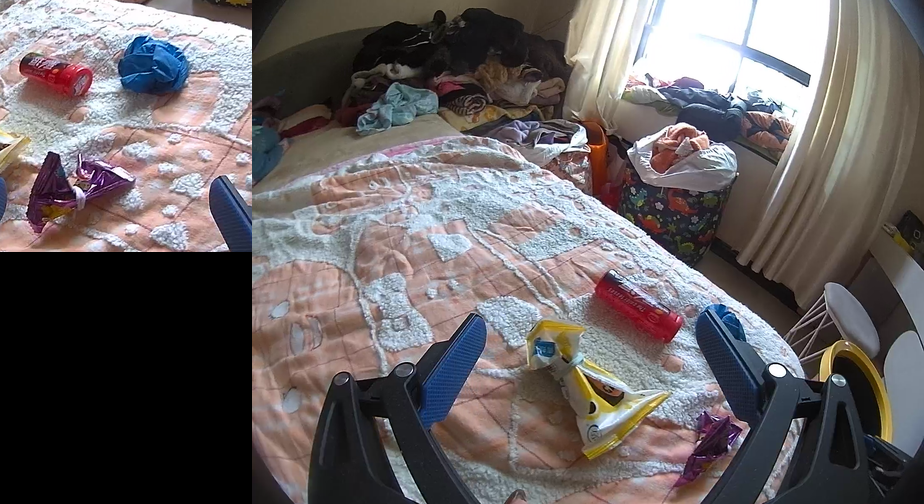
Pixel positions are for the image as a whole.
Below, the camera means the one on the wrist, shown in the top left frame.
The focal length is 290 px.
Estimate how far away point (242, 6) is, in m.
1.005
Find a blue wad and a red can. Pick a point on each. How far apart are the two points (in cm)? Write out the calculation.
Blue wad: at (152, 71), depth ≈ 24.6 cm
Red can: at (58, 75), depth ≈ 28.2 cm
Gap in the image plane ≈ 8.6 cm
Depth gap = 28.2 − 24.6 = 3.6 cm
Straight-line distance = √(gap in the image plane² + depth gap²) = √(8.6² + 3.6²) = 9.3 cm
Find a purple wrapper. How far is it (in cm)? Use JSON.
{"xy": [75, 190], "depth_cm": 19.0}
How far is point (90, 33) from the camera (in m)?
0.339
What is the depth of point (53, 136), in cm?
26.6
